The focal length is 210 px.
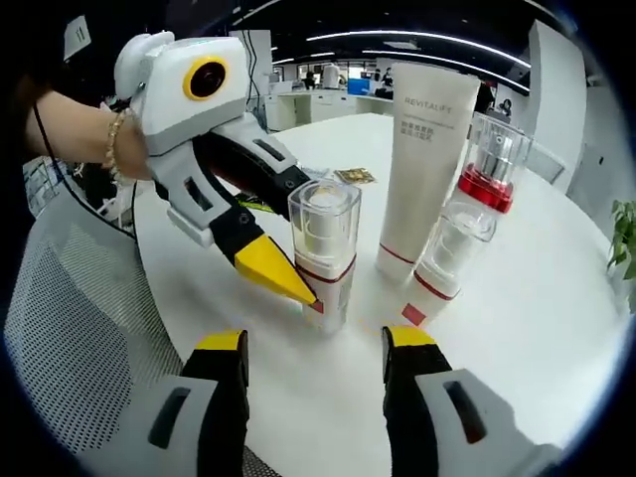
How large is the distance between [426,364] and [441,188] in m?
0.11

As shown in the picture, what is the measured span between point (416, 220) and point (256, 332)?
0.16 m

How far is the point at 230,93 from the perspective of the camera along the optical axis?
0.336ft

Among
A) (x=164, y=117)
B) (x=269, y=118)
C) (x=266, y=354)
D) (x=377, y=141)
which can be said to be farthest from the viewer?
(x=269, y=118)

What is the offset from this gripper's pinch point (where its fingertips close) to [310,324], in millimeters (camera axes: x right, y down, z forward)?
(-16, 18, 42)

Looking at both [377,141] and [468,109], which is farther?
[377,141]

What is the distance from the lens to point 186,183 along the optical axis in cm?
10.3

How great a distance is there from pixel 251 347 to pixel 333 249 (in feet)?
0.39

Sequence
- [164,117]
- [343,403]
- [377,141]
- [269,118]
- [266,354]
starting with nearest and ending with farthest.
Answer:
1. [164,117]
2. [343,403]
3. [266,354]
4. [377,141]
5. [269,118]

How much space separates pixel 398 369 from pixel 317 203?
8.0 centimetres

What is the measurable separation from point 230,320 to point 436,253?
17.4 centimetres

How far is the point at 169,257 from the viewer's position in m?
0.23

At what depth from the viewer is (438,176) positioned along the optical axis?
120 millimetres

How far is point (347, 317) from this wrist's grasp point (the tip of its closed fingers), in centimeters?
5.0

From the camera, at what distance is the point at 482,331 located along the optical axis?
5.57 inches

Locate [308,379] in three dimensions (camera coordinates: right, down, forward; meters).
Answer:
(-0.005, 0.106, 0.134)

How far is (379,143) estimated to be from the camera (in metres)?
0.54

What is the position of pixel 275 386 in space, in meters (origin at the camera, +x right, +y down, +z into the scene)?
(-0.030, 0.112, 0.130)

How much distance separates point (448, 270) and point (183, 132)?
0.541 feet

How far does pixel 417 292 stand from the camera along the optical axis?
105mm

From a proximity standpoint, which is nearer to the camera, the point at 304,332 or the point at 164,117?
the point at 164,117

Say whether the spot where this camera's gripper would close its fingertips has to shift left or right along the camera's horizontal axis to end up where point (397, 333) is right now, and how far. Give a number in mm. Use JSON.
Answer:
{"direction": "right", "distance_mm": 31}

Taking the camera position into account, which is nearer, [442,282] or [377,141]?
[442,282]

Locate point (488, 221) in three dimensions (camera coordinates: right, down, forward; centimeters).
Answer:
(8.0, -0.8, 7.3)

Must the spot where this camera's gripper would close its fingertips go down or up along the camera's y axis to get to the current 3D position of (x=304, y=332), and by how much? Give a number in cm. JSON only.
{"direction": "down", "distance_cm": 2.3}

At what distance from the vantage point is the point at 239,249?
0.10 metres

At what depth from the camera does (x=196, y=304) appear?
7.26 inches
